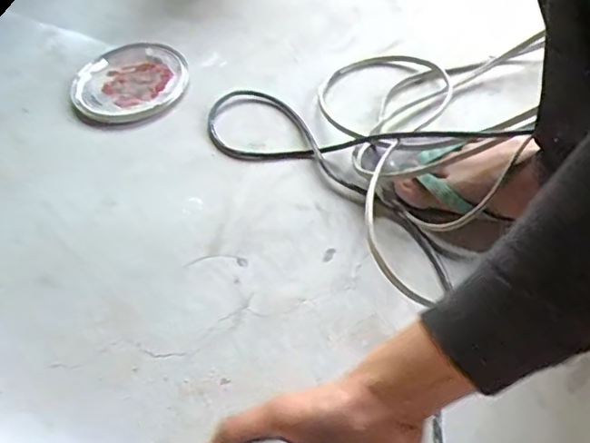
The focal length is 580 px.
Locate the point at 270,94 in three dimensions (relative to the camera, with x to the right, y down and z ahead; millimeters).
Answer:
(-32, -163, 745)

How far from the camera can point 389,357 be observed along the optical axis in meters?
0.369

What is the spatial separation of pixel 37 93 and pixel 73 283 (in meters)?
0.310

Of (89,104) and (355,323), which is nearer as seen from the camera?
(355,323)

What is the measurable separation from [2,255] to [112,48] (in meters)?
0.347

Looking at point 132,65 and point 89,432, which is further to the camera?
point 132,65

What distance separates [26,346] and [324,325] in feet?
0.886

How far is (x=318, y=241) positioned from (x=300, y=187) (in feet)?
0.231

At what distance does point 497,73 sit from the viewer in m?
0.696

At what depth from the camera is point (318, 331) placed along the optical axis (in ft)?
1.722

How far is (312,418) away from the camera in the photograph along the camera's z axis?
360mm

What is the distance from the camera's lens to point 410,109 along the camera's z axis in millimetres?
678

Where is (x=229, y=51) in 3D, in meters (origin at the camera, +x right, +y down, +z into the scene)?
(-0.089, -0.230, 0.783)

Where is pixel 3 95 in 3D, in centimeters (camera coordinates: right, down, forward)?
(-38.4, -16.5, 76.2)

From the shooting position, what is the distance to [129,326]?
533 mm

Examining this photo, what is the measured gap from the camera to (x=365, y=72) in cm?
72.7

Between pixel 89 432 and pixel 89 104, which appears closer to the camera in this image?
pixel 89 432

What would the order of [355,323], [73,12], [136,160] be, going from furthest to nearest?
[73,12], [136,160], [355,323]

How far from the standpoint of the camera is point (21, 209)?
609 mm

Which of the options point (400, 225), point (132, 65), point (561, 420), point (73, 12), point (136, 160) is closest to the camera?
point (561, 420)

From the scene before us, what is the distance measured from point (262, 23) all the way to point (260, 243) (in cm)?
38.8

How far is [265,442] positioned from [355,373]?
7.1 centimetres

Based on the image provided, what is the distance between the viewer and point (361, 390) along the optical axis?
36.3 cm
